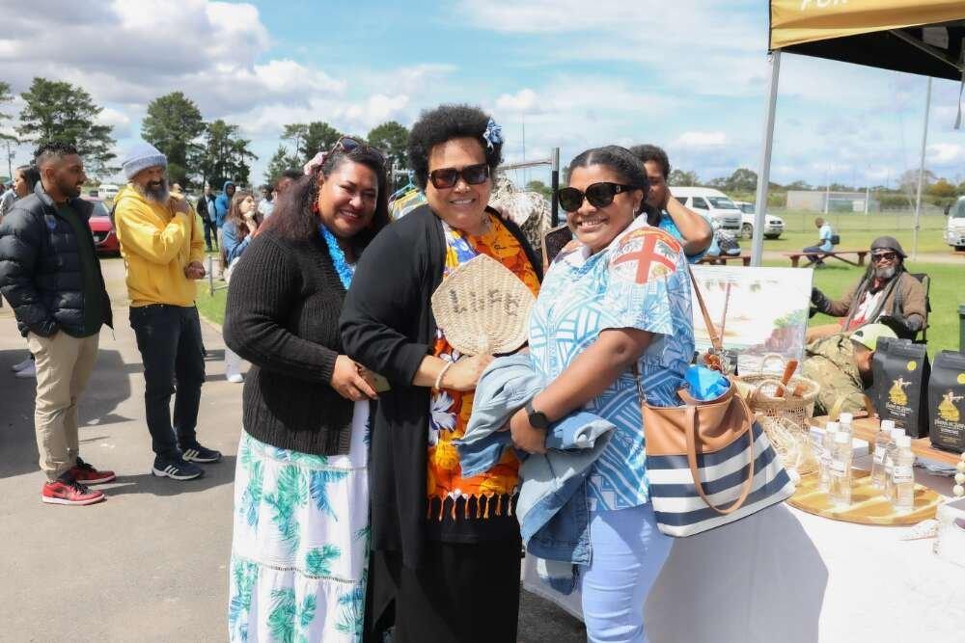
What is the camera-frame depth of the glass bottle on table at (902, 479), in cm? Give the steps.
Edges: (902, 435), (902, 514)
True size across the view ≈ 23.6 cm
Size in the image = 514 − 435 = 79 px
Focal length ≈ 700 px
Distance = focal length × true size / size in the image = 700 × 23.6 / 79 = 209.1 cm
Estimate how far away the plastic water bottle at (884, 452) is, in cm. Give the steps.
Edges: (885, 420), (880, 490)
True size across the view ≈ 22.7 cm
Size in the image = √((885 − 880)² + (490 − 420)²) = 70 px
Distance = focal length × true size / size in the image = 700 × 22.7 / 70 = 227.0 cm
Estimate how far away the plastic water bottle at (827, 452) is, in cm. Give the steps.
Edges: (831, 421), (821, 489)
True size across the view ≈ 21.9 cm
Size in the image = √((831 − 821)² + (489 − 421)²) = 69 px
Distance = focal length × true size / size in the image = 700 × 21.9 / 69 = 222.2 cm
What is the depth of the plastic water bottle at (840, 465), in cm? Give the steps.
Edges: (841, 430), (839, 509)
True size across the view ≈ 24.0 cm
Size in the image = √((841 − 839)² + (509 − 430)²) = 79 px
Distance = focal length × true size / size in the image = 700 × 24.0 / 79 = 212.7 cm
